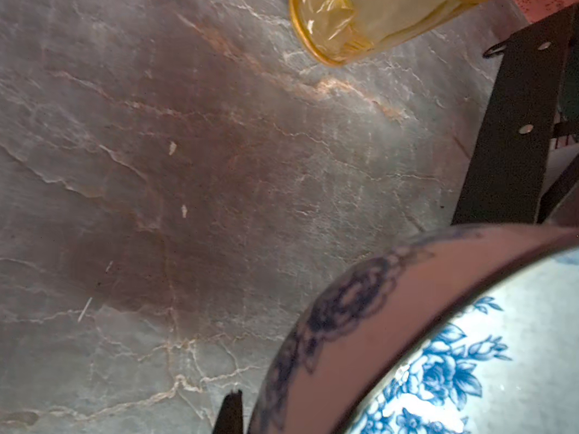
Need depth of the surface at (273, 92) from the camera. Answer: Approximately 21.5 cm
What's the depth of the surface at (6, 352) in this frame? Answer: Approximately 12.8 cm
how far away is the surface at (223, 197) from the surface at (77, 17) Answer: Approximately 10.1 cm
In this image, which is closer: the surface at (342, 43) or the surface at (77, 17)? Answer: The surface at (77, 17)
Find the depth of the surface at (258, 168). Answer: Approximately 20.2 cm
So how far away from us is the surface at (223, 197) in this picture? Answer: Approximately 18.7 cm
From the camera, how far is the surface at (211, 415)? Answer: Approximately 17.1 cm
how far apart the surface at (273, 92) and the surface at (258, 168) Answer: Approximately 4.6 cm
